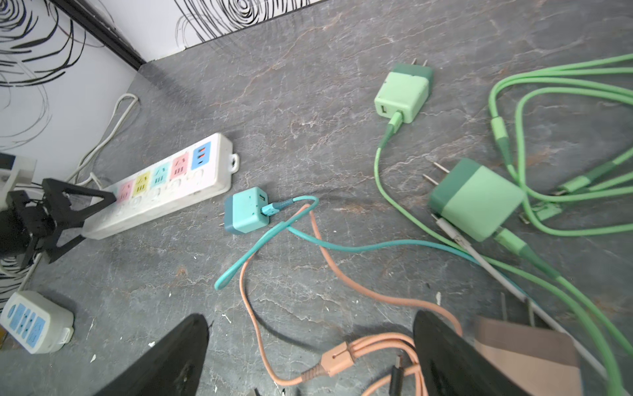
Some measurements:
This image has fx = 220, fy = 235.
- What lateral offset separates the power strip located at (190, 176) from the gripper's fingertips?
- left by 6.6 inches
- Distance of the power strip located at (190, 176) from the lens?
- 11.9 inches
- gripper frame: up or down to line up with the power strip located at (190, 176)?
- down
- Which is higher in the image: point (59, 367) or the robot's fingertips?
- the robot's fingertips
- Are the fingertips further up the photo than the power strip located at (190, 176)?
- no
